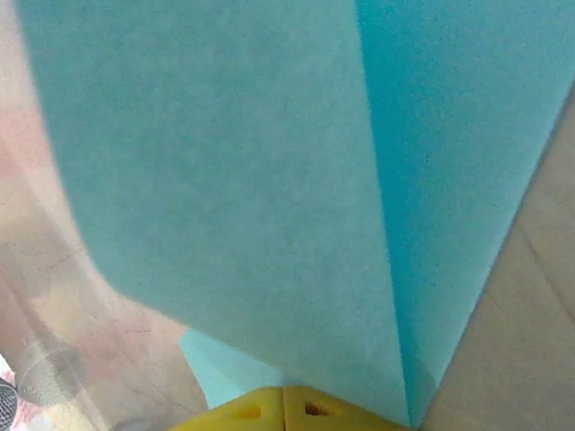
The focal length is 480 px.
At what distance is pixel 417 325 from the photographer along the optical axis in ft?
0.216

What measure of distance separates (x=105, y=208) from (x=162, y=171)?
0.113ft

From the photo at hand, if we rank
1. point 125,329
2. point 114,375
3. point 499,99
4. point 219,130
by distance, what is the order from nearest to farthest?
point 499,99 < point 219,130 < point 125,329 < point 114,375

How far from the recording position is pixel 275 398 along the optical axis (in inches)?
3.24

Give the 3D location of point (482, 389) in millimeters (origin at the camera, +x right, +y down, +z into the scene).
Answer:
(25, 23, 61)

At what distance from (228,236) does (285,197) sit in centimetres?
1.9

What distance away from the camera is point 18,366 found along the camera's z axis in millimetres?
306

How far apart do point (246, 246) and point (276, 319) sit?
1.5 centimetres

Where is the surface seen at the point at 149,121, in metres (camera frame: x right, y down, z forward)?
(-0.028, -0.019, 0.097)

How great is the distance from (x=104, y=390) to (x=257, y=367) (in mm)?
110

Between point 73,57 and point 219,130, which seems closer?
point 219,130

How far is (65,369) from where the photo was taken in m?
0.216

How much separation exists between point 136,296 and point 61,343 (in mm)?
100

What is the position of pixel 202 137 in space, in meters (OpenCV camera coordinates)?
(-0.015, -0.014, 0.087)

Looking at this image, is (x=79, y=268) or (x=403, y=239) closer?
(x=403, y=239)

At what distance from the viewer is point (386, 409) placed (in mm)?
75

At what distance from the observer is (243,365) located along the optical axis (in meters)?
0.102

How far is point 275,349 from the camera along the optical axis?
0.093 metres

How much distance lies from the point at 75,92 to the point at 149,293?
0.176 ft

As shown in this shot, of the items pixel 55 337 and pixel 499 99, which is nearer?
pixel 499 99

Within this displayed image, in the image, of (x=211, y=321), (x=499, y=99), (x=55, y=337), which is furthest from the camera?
(x=55, y=337)

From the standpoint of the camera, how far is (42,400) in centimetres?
28.5

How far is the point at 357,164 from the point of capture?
65 millimetres
